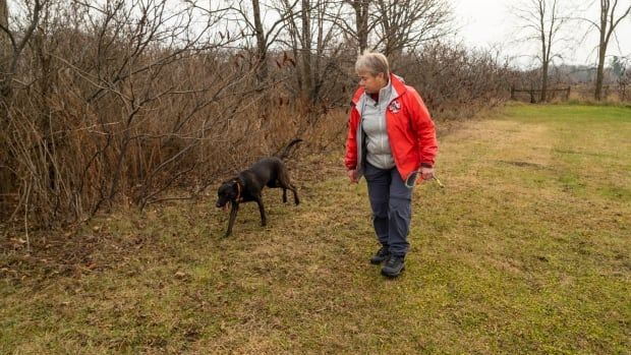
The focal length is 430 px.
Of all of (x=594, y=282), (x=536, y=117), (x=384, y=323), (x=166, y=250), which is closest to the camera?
(x=384, y=323)

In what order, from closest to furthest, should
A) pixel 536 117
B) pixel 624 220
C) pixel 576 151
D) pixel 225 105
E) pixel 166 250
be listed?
pixel 166 250, pixel 624 220, pixel 225 105, pixel 576 151, pixel 536 117

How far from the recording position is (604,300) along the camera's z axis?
3057mm

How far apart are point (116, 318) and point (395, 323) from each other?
6.05 feet

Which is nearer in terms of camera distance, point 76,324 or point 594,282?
point 76,324

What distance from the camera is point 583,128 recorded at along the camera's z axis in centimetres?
1362

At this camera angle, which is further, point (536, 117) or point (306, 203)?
point (536, 117)

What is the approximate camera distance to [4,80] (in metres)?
3.67

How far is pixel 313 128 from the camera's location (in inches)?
355

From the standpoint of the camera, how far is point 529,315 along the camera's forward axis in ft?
9.43

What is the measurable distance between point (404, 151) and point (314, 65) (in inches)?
284

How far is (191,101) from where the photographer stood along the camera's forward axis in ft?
18.5

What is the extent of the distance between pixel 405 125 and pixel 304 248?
5.28 ft

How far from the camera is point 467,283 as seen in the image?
332 cm

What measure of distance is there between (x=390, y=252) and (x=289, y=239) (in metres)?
1.15

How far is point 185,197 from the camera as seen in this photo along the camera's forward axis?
208 inches

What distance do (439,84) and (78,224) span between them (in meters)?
13.9

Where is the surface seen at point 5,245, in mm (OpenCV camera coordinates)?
(-2749, 605, 3844)

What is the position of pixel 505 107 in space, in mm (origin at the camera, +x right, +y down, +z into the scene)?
(11031, -4081, 25188)

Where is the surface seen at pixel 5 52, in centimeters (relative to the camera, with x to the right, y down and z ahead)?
(-274, -111, 384)

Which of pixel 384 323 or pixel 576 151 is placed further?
pixel 576 151

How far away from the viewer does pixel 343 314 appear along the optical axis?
2.92 m

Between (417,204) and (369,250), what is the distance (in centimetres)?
163
